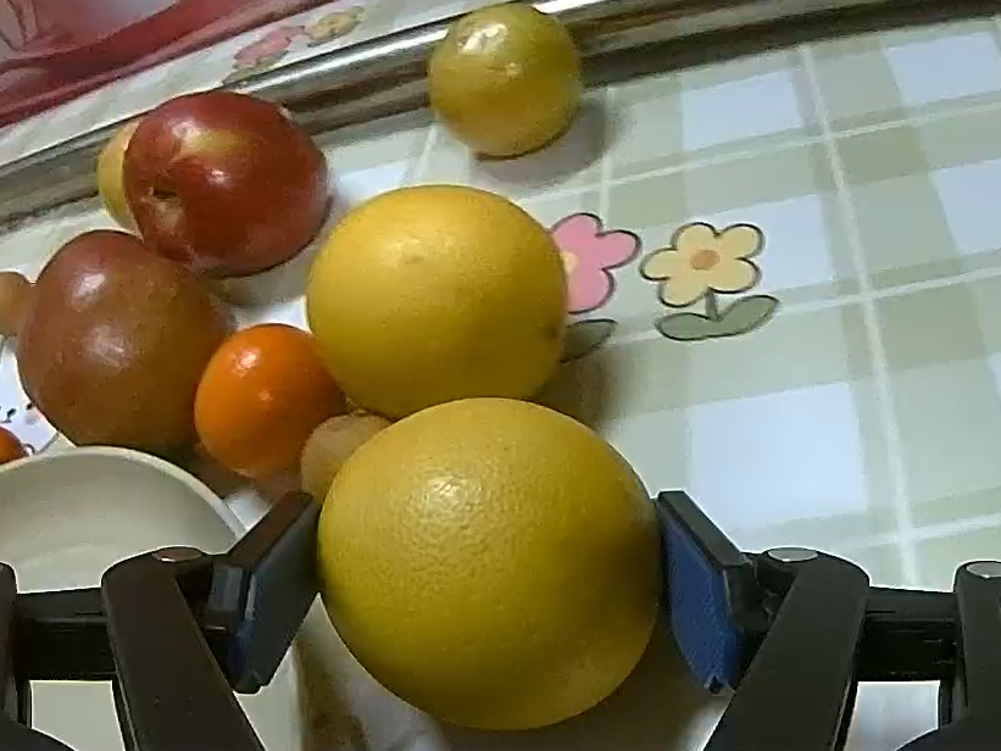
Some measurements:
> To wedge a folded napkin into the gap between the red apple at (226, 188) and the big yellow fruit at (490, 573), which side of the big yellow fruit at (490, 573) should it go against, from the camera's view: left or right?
left
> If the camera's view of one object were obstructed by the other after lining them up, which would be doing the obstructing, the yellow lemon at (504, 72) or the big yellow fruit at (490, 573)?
the big yellow fruit
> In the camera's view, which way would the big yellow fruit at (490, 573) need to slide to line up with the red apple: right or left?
left
